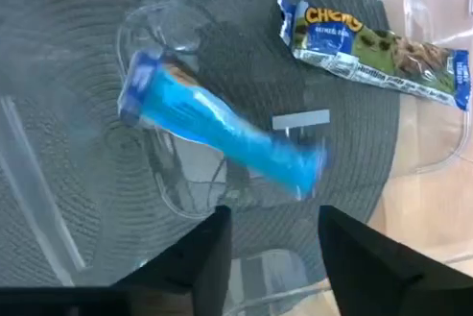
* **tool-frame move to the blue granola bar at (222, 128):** left 0.03 metres, up 0.01 metres and forward 0.09 metres
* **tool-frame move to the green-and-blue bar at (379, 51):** right 0.06 metres, up 0.06 metres and forward 0.10 metres
